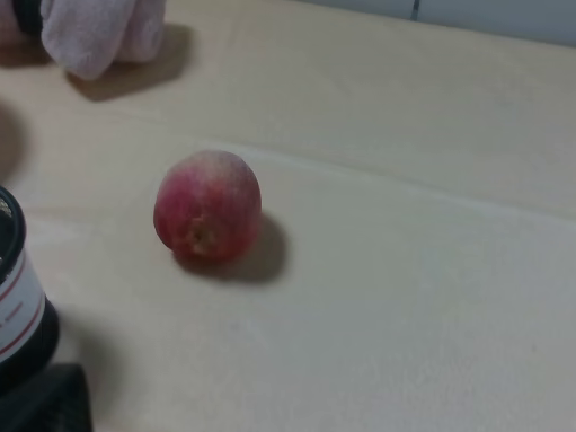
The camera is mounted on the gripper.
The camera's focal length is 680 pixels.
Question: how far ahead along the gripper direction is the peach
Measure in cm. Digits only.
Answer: 29.2

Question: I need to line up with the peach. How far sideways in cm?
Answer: left by 7.6

